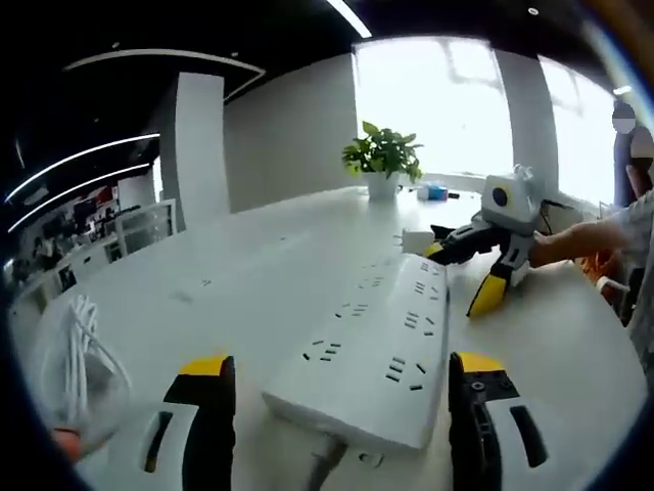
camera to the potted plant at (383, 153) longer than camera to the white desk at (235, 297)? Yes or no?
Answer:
yes
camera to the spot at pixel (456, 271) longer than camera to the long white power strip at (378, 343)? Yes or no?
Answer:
yes
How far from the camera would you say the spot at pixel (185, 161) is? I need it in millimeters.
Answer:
1811
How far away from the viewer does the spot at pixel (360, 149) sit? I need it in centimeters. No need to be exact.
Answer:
88
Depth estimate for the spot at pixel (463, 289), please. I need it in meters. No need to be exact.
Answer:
0.22
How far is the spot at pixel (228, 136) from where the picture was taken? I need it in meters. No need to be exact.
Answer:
2.91
